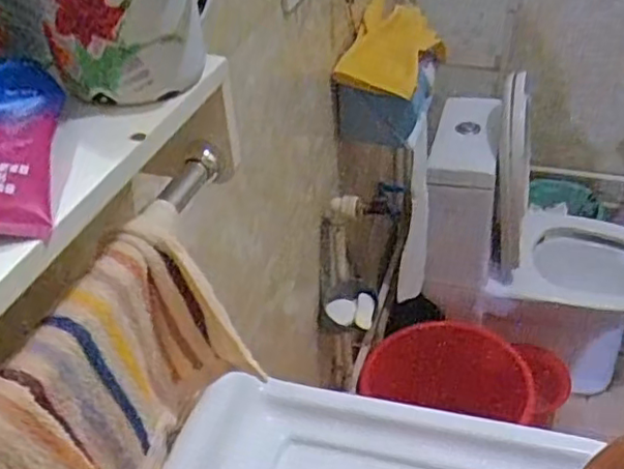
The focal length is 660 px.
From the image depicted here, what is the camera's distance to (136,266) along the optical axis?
1.350 feet

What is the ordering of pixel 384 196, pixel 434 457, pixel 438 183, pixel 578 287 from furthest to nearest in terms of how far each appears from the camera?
pixel 578 287
pixel 438 183
pixel 384 196
pixel 434 457

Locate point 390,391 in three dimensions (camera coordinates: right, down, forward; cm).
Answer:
(19.8, 39.4, 164.0)

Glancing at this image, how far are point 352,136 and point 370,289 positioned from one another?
27.9 centimetres

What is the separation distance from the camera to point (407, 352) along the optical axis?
1.581 metres

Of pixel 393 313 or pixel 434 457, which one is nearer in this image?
pixel 434 457

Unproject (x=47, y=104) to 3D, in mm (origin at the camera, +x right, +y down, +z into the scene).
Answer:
(-144, -71, 380)

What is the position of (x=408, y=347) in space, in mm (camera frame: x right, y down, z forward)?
(232, 272, 1575)

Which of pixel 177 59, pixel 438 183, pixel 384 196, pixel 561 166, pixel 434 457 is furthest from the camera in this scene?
pixel 561 166

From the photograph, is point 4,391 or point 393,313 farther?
point 393,313

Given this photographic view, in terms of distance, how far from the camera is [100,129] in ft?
1.281

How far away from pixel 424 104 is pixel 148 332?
2.845 ft

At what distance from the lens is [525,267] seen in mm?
1552

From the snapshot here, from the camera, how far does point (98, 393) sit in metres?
0.391

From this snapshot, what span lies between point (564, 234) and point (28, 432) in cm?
158.8

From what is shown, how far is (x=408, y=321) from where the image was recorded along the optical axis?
153.3 centimetres

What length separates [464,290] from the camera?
1.508 metres

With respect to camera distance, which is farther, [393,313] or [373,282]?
[393,313]

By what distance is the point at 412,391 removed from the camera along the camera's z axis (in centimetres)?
165.2

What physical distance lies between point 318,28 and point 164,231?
0.667m

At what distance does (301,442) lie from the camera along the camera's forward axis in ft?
2.396

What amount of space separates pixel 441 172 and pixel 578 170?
2.982ft

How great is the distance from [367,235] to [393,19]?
0.361m
